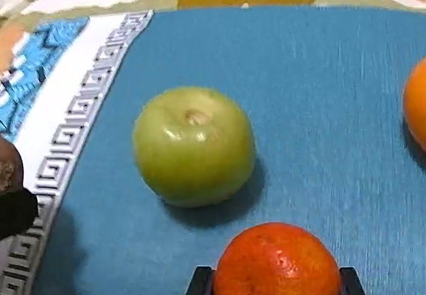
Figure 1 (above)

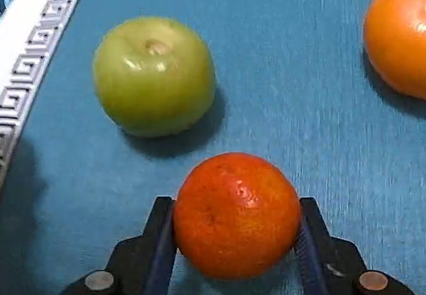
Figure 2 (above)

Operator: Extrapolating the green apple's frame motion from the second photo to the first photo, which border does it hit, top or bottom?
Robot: bottom
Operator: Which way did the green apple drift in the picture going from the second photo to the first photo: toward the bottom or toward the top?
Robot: toward the bottom
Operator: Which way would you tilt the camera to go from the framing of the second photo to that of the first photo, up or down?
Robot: up
